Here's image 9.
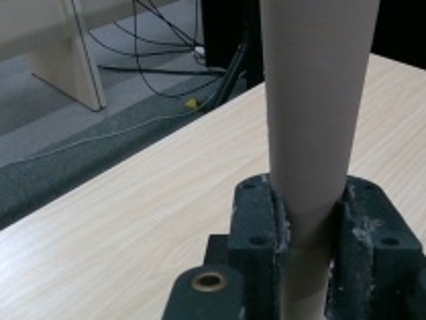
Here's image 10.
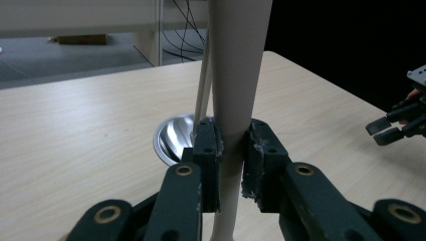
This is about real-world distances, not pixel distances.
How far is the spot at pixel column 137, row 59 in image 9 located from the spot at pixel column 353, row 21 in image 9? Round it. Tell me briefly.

Around 1.90m, point to point.

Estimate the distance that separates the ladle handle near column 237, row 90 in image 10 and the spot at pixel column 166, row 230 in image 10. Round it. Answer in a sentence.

I get 0.05m.

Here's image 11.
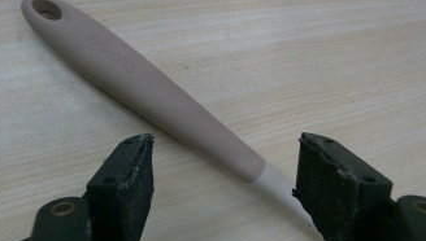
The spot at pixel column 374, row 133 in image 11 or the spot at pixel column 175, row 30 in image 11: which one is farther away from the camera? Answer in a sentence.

My answer is the spot at pixel column 374, row 133 in image 11.

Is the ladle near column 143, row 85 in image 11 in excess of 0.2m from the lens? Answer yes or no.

no

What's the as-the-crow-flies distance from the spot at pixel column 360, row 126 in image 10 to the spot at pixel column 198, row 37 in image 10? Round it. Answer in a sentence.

That's roughly 1.84m.

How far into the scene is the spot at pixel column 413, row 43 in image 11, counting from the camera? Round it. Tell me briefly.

0.21m.

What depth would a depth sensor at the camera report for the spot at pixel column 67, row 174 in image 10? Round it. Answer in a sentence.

The camera is 0.29m from the spot at pixel column 67, row 174 in image 10.

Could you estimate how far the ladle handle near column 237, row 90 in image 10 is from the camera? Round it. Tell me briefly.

Roughly 0.08m.

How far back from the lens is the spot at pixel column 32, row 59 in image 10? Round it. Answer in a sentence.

It's roughly 1.49m from the lens.

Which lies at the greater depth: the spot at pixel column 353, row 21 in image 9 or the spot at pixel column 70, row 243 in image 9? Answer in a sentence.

The spot at pixel column 70, row 243 in image 9 lies farther out.

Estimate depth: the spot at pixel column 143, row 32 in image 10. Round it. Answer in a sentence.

The spot at pixel column 143, row 32 in image 10 sits about 1.63m away.

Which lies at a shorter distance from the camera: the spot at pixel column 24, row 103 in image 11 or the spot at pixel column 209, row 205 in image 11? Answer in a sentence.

The spot at pixel column 24, row 103 in image 11 is closest.

